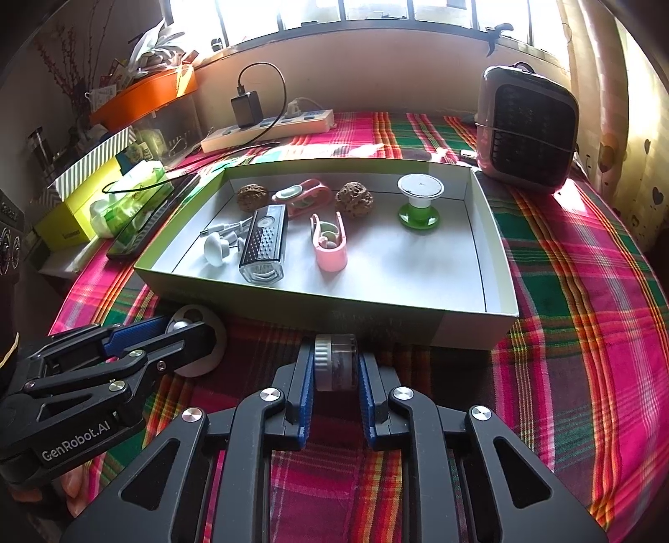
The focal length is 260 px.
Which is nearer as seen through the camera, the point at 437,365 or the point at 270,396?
the point at 270,396

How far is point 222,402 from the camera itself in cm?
12.0

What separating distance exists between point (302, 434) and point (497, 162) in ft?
0.92

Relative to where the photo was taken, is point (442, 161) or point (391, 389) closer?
point (391, 389)

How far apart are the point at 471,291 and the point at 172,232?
0.23 m

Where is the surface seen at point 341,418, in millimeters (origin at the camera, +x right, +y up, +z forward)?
(4, -66, 110)

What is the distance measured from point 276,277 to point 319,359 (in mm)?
73

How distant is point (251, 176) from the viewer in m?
0.24

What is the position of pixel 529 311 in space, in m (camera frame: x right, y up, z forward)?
(0.125, -0.020, 0.128)

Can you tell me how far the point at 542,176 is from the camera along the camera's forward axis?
18.5 centimetres

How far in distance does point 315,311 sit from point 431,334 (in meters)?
0.06

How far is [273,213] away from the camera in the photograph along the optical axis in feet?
0.60

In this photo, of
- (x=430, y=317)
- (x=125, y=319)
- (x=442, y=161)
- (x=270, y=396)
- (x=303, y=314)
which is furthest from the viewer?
(x=442, y=161)

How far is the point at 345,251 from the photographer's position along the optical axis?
161 millimetres

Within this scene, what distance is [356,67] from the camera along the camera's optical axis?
1.292 ft

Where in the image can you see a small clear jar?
(335, 361)

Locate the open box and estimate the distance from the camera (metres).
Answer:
(418, 323), 0.109 metres

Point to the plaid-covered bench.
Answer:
(586, 335)

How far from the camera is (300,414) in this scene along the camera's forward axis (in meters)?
0.07

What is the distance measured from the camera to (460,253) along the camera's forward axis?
163mm
